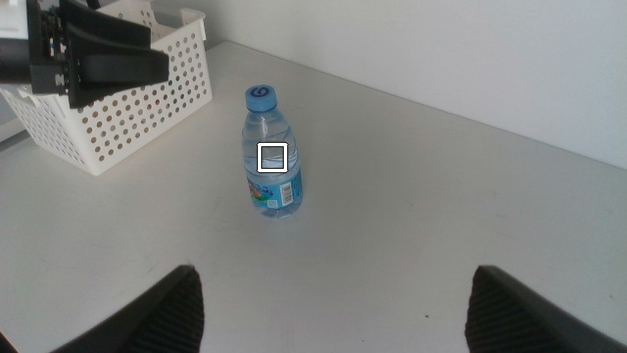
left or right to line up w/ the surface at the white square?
The surface at the white square? left.
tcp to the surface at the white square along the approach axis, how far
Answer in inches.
About 13.9 inches, forward only.
